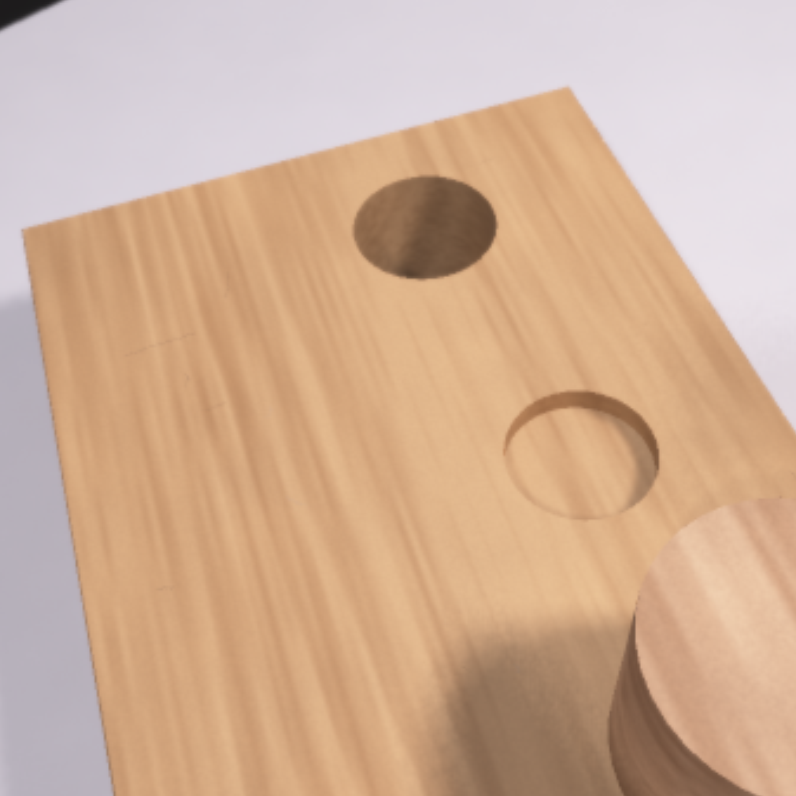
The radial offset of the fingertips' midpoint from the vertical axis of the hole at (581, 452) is 10.4 centimetres.
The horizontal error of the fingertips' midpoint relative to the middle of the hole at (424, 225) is 16.4 centimetres.
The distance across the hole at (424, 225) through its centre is 3.2 centimetres.
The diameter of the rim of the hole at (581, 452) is 2.9 centimetres.
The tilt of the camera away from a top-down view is 36 degrees.
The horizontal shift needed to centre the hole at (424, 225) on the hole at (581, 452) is 6.9 centimetres.
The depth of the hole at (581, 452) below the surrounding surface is 0.6 centimetres.
